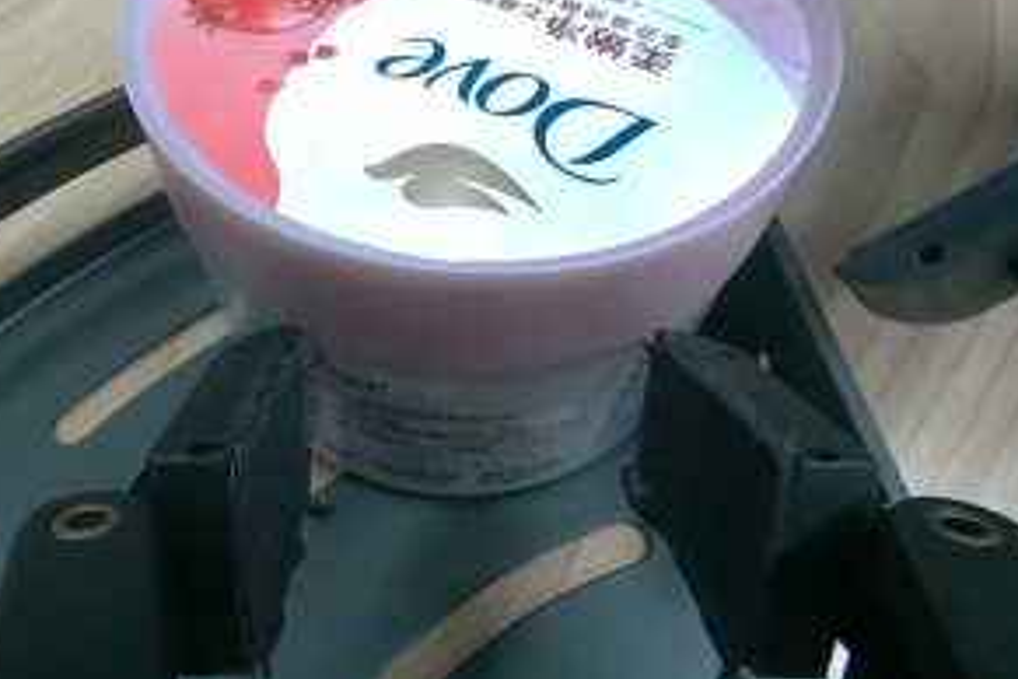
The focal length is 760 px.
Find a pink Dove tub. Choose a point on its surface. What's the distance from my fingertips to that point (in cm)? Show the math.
Where the fingertips would meet: at (475, 408), depth ≈ 11.2 cm
Pink Dove tub: at (484, 131), depth ≈ 9.1 cm
Ahead = object depth − fingertip depth = 9.1 − 11.2 = -2.1 cm
Right of the fingertips ≈ -0.1 cm
Down from the fingertips ≈ -3.5 cm
Total distance = √(ahead² + right² + down²) = √((-2.1)² + (-0.1)² + (-3.5)²) = 4.1 cm
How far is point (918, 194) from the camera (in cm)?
17.9
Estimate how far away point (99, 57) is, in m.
0.206
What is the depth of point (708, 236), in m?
0.087
